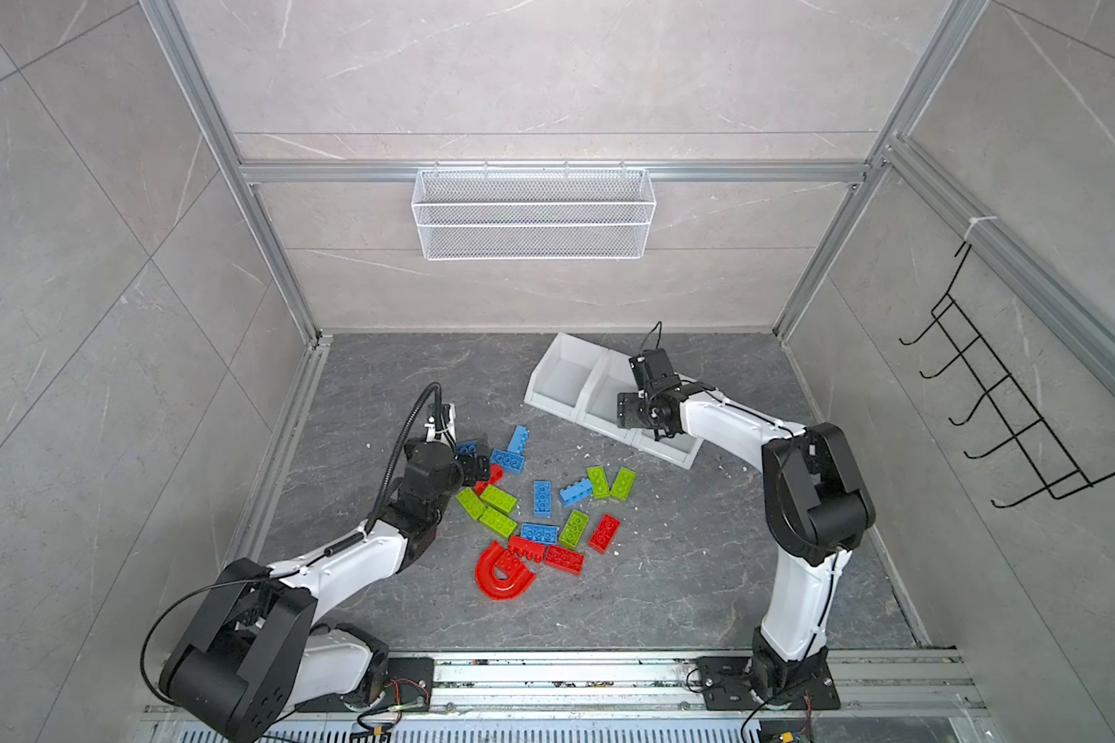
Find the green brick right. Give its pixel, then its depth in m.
(571, 535), 0.882 m
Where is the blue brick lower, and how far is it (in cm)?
(545, 534), 88.6 cm
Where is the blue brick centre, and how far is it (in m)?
(544, 508), 0.921 m
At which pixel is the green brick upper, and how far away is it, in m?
(503, 500), 0.929 m
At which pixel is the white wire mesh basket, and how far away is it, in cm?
(606, 219), 89.9 cm
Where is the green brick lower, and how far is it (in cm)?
(497, 520), 90.5 cm
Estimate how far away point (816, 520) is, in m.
0.52
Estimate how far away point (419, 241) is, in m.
0.93
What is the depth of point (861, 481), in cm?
53.8
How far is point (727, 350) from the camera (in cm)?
120.5
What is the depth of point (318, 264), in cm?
111.5
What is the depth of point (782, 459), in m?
0.52
